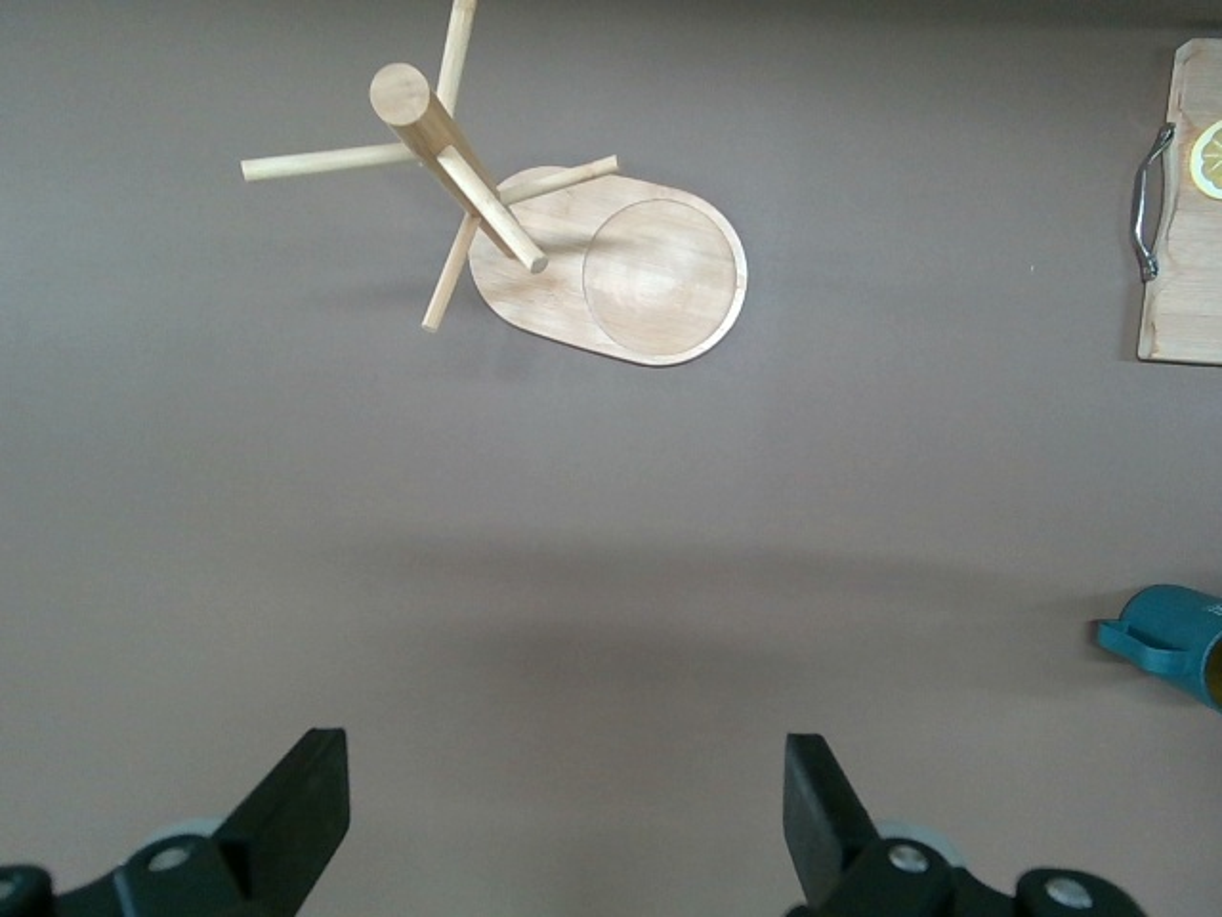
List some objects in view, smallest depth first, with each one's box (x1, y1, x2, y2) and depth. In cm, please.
blue mug: [1096, 585, 1222, 713]; 54.6 cm
wooden serving tray: [470, 176, 747, 367]; 57.7 cm
wooden mug rack: [241, 0, 747, 365]; 57.7 cm

